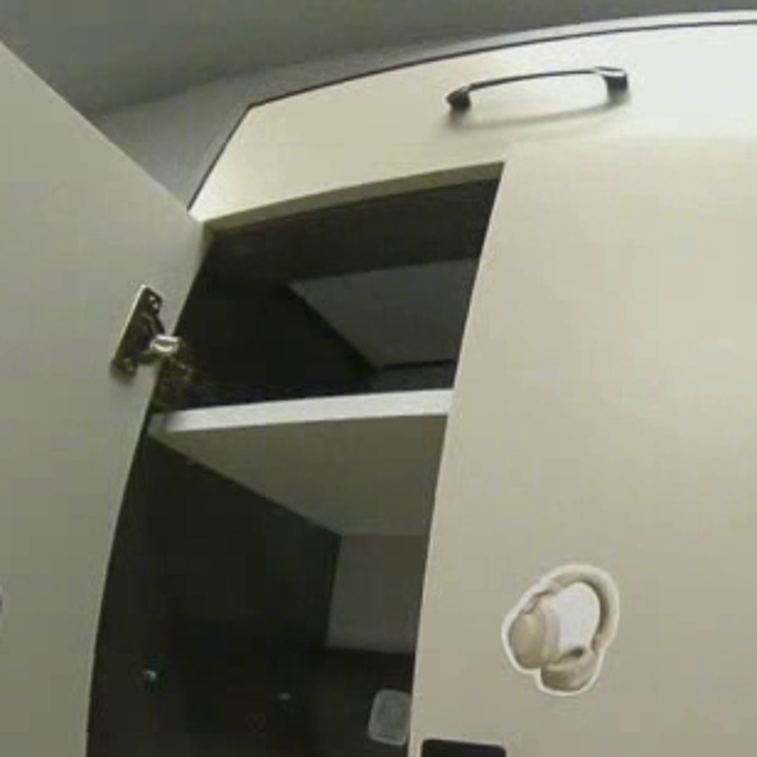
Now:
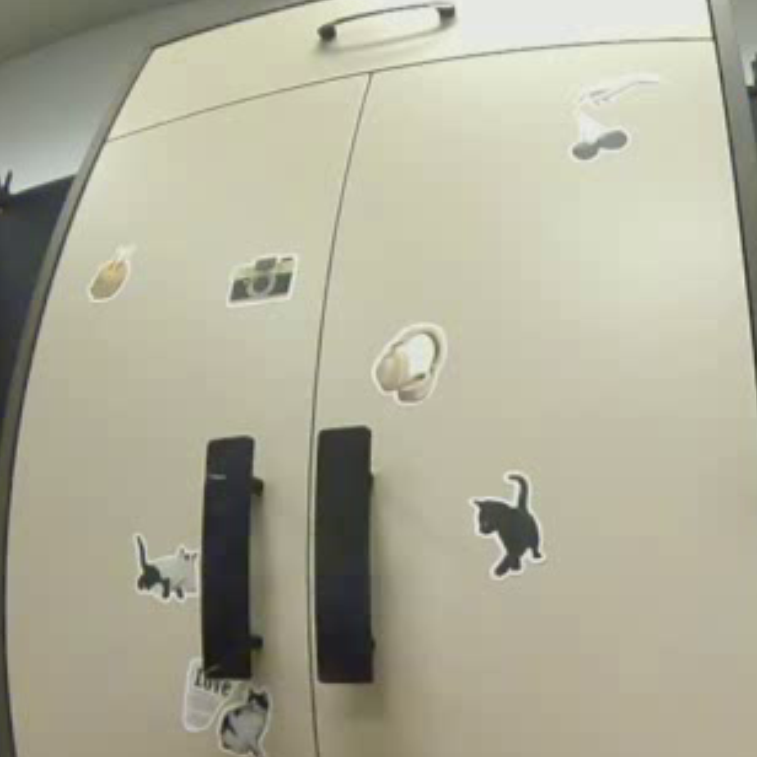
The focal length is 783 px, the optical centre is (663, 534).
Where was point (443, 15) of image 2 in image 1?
[612, 87]
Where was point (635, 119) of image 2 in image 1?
out of view
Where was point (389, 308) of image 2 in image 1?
[531, 524]
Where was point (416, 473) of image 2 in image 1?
out of view
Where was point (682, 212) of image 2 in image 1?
out of view
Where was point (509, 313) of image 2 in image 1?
[715, 553]
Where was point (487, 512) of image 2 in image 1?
out of view
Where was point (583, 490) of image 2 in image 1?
out of view
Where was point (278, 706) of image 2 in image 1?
out of view
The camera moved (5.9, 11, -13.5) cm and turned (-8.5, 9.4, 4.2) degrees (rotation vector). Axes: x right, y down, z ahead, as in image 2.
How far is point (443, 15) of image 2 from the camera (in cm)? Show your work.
Same point in image 1: (612, 87)
Lens distortion: too large to triangulate
Depth ≈ 48.6 cm
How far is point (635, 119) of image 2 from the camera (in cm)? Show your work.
Same point in image 1: out of view, so can't triangulate
Depth ≈ 45.8 cm
